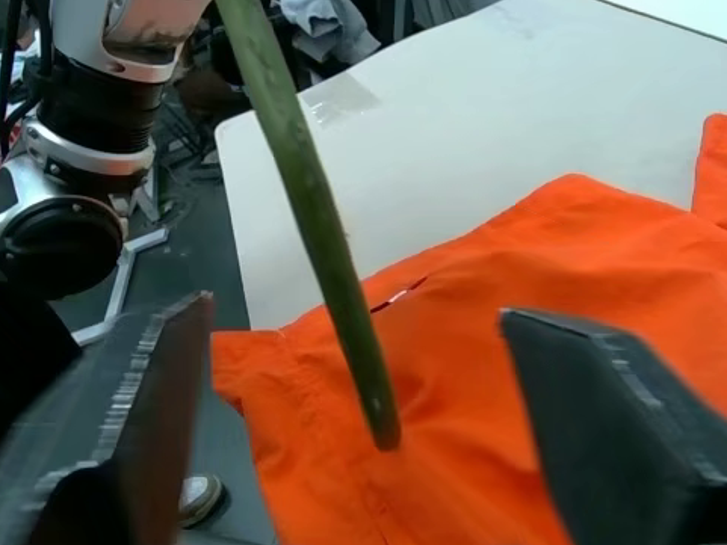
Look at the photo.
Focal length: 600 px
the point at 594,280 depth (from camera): 28.4 centimeters
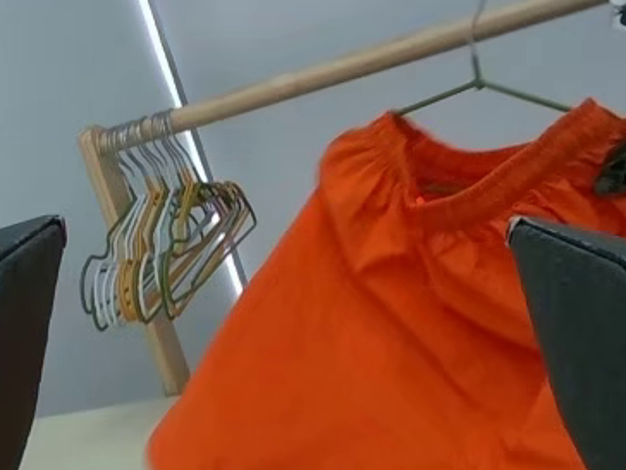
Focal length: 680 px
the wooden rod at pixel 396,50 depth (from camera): 68.0 centimeters
